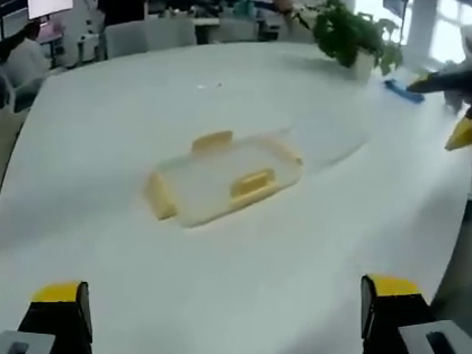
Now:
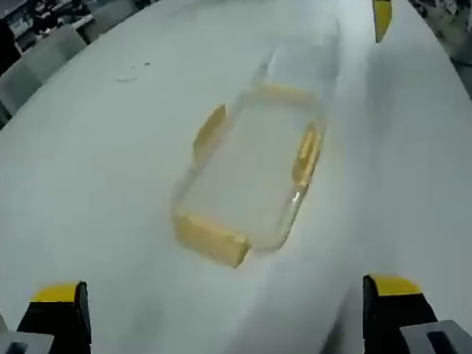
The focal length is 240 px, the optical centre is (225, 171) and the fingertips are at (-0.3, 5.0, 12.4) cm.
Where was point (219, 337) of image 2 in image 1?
[122, 254]
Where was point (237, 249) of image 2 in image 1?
[165, 208]
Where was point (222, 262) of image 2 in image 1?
[155, 214]
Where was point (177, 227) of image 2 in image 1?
[149, 183]
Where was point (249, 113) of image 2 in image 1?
[248, 149]
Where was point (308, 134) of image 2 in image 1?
[261, 173]
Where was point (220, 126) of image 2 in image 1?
[222, 145]
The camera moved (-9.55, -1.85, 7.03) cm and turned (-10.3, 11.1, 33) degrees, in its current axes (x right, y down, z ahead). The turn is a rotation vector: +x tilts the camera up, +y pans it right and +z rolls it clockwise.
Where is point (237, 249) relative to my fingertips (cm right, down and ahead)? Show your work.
Match in image 1: (165, 208)
Lens distortion: small
With the camera's turn undone = (165, 208) rotated by (10.3, -11.1, -33) degrees = (137, 209)
Disparity in x = 137 - 237 = -100 px
Pixels from centre = 137 - 225 = -88 px
Depth = (focal length * move right - pixels from centre * move ahead) / disparity = (240 * (-9.55) - (-88) * 7.03) / (-100) = (-2292 - (-618.64)) / (-100) = -1673.36 / (-100) = 16.7 cm
Right of the camera ~ 0.8 cm
Down from the camera ~ 5.7 cm
Offset = (right, down, depth) - fingertips = (0.8, 5.7, 16.7) - (-0.3, 5.0, 12.4) = (1.1, 0.7, 4.3) cm
Is that point where the fingertips would close? no
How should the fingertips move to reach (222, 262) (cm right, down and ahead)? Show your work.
Match in image 1: (155, 214)
Lens distortion: small
With the camera's turn undone = (155, 214) rotated by (10.3, -11.1, -33) degrees = (131, 219)
Disparity in x = 131 - 222 = -91 px
Pixels from centre = 131 - 225 = -94 px
Depth = (focal length * move right - pixels from centre * move ahead) / disparity = (240 * (-9.55) - (-94) * 7.03) / (-91) = (-2292 - (-660.82)) / (-91) = -1631.18 / (-91) = 17.9 cm
Right of the camera ~ -0.2 cm
Down from the camera ~ 7.2 cm
Offset = (right, down, depth) - fingertips = (-0.2, 7.2, 17.9) - (-0.3, 5.0, 12.4) = (0.1, 2.2, 5.5) cm
Is that point where the fingertips would close? no
